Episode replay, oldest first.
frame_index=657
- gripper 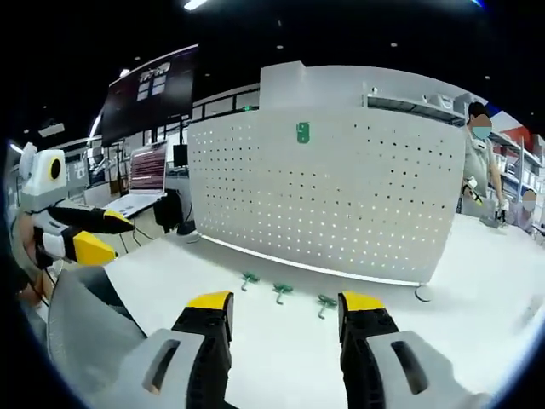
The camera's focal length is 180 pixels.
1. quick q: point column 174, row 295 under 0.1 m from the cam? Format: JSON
{"answer": false}
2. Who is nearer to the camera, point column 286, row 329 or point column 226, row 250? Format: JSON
{"answer": "point column 286, row 329"}
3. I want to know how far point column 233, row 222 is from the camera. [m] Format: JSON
{"answer_m": 0.480}
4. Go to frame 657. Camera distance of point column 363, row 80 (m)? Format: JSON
{"answer_m": 2.070}
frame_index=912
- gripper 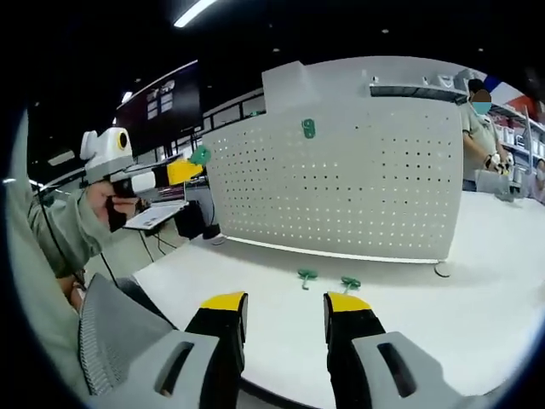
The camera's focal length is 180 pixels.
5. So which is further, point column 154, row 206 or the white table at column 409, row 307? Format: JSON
{"answer": "point column 154, row 206"}
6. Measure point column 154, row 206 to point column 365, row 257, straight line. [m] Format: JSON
{"answer_m": 1.030}
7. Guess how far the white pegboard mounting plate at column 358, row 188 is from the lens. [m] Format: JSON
{"answer_m": 0.359}
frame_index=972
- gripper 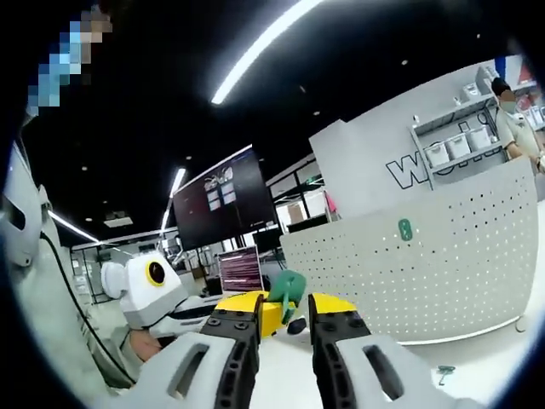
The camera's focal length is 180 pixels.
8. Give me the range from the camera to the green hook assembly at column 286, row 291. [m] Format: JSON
{"answer_m": 0.125}
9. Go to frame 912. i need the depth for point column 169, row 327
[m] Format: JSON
{"answer_m": 0.249}
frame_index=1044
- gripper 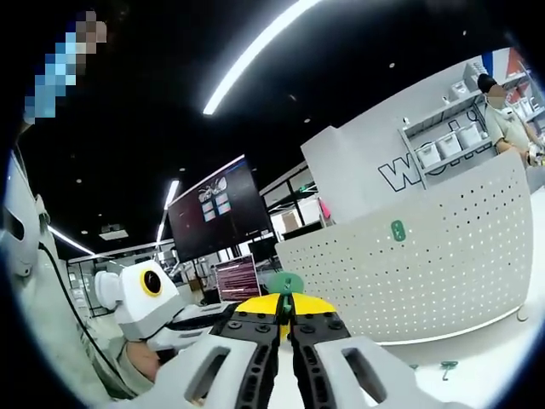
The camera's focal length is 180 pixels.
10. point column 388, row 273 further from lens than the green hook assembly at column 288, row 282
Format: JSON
{"answer": true}
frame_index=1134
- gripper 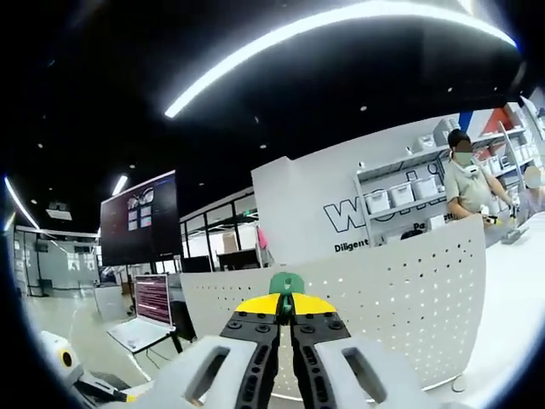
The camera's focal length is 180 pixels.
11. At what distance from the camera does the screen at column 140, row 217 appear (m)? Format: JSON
{"answer_m": 0.584}
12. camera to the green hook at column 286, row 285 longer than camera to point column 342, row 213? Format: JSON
{"answer": false}
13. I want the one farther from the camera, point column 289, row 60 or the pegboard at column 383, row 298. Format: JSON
{"answer": "point column 289, row 60"}
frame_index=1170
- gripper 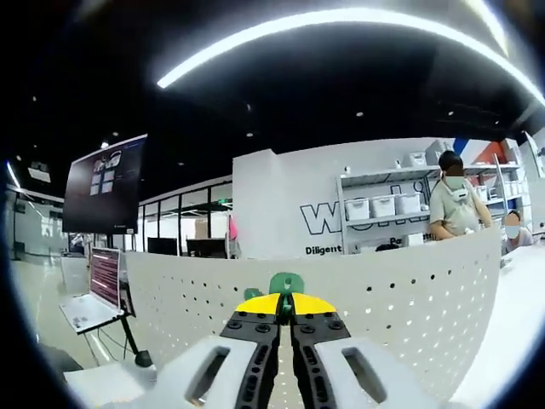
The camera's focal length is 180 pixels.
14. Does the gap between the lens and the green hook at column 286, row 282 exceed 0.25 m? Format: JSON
{"answer": false}
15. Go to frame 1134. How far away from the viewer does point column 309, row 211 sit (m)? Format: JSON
{"answer_m": 2.866}
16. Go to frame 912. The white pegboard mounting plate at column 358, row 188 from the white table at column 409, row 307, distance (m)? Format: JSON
{"answer_m": 0.264}
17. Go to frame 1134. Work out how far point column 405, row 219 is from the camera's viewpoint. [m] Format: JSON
{"answer_m": 2.215}
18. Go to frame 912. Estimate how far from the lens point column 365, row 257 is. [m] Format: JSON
{"answer_m": 0.400}
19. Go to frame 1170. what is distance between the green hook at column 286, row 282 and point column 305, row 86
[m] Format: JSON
{"answer_m": 2.288}
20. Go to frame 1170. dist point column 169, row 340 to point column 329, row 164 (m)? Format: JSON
{"answer_m": 2.849}
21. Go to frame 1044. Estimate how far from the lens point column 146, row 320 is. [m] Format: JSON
{"answer_m": 0.093}
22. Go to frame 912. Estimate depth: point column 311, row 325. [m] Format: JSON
{"answer_m": 0.253}
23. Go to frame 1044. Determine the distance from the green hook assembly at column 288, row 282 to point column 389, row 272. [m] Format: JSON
{"answer_m": 0.314}
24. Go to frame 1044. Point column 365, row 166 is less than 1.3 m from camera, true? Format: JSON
{"answer": false}
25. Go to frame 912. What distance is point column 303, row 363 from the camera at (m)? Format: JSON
{"answer_m": 0.185}
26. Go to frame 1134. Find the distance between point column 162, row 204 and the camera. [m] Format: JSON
{"answer_m": 0.595}
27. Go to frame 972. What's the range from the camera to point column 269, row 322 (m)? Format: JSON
{"answer_m": 0.109}
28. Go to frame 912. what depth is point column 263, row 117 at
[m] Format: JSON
{"answer_m": 0.400}
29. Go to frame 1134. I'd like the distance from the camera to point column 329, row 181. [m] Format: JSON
{"answer_m": 2.795}
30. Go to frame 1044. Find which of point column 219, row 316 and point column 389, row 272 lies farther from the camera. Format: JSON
{"answer": "point column 389, row 272"}
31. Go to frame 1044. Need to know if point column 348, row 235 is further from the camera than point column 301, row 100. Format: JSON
{"answer": false}
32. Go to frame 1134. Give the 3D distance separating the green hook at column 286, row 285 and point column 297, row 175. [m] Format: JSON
{"answer_m": 2.977}
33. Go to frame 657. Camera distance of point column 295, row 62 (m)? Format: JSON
{"answer_m": 2.233}
